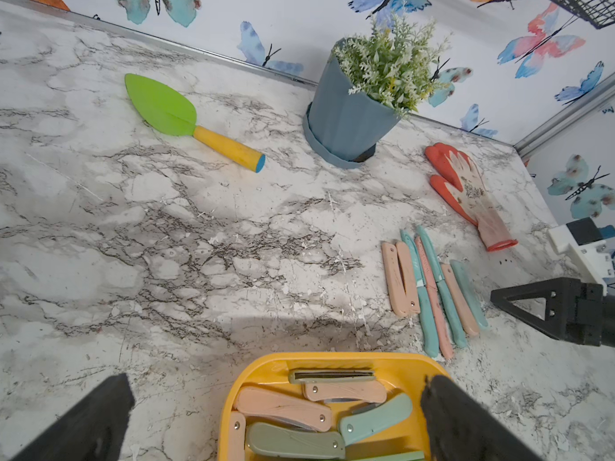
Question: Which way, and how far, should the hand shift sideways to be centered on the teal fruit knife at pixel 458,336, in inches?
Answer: right by 10.2 inches

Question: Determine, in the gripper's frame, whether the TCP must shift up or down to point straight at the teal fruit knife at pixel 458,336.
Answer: down

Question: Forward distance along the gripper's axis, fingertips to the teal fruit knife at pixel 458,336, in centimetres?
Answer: around 23.8 centimetres

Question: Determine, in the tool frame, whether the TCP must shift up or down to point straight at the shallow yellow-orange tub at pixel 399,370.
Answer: down

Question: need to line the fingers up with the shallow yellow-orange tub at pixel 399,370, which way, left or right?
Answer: right

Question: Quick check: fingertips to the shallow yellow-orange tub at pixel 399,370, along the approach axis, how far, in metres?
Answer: around 0.155 metres

